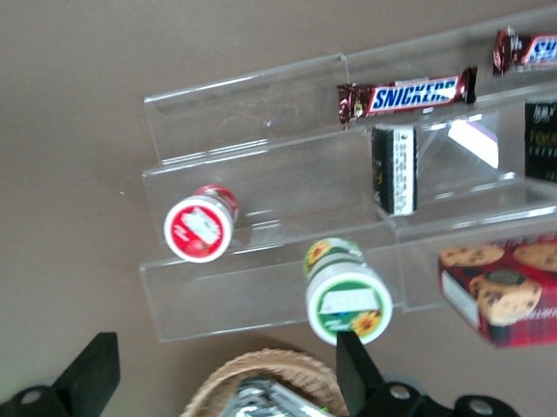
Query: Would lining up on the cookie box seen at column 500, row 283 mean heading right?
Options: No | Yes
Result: Yes
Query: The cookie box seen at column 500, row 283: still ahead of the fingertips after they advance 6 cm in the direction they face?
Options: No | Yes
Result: Yes
